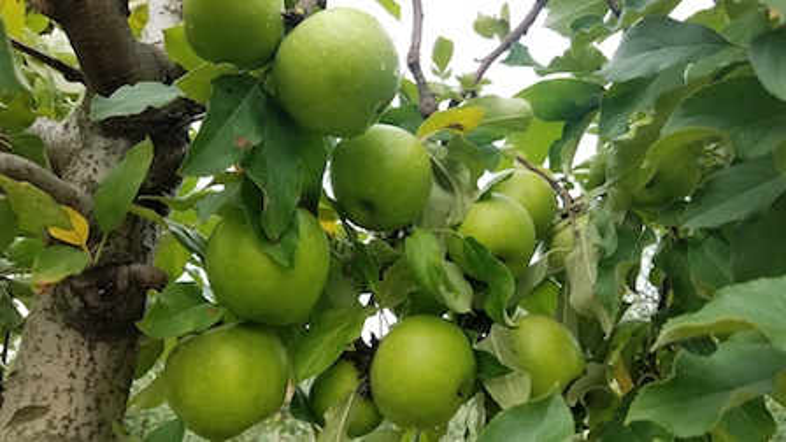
[request] Depth of the sunlit leaf seen at <662, 48> from the viewer?
[reply] 30.2 inches.
[request] Is the large green apple seen at <335, 72> less than 20 inches out from the lens? (Y/N)
[reply] N.
[request] How far back from the lens is the thin twig seen at <50, 62>?
[reply] 31.2 inches.
[request] Work out how far the green leaf seen at <283, 167> is from the camera's viewpoint.
[reply] 28.1 inches.
[request] the depth at the point at <93, 142>?
[reply] 33.4 inches.
[request] Depth estimate for the yellowing leaf seen at <453, 121>, please.
[reply] 32.1 inches.
[request] Any idea how far the sunlit leaf seen at <662, 48> is from the thin twig seen at <50, 62>?
[reply] 16.0 inches.
[request] is the camera less than 60 inches away from the point at <242, 71>
(Y/N)
[reply] Y.
